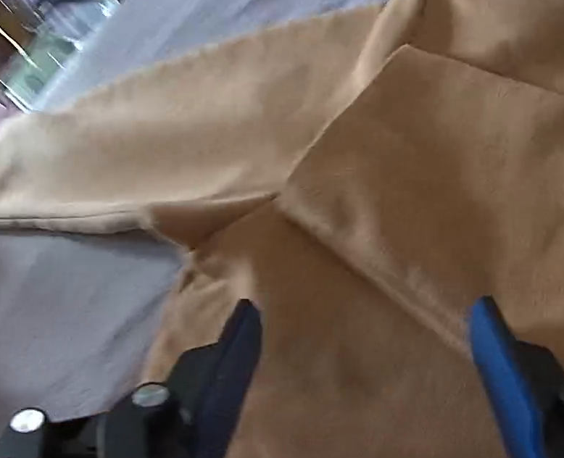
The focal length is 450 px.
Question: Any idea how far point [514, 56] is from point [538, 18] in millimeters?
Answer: about 21mm

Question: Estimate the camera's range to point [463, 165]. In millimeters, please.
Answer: about 140mm

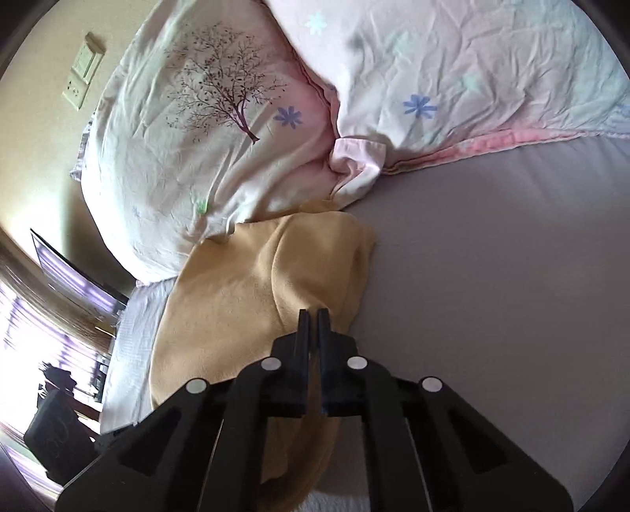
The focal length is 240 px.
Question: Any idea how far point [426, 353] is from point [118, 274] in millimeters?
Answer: about 990mm

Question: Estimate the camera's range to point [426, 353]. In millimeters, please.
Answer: about 119mm

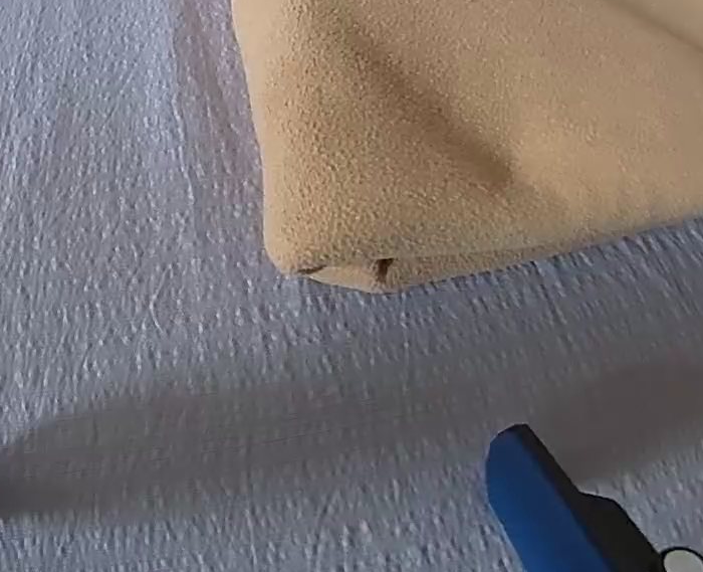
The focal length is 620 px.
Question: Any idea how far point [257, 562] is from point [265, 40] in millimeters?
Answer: about 102mm

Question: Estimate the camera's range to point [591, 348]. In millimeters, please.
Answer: about 133mm

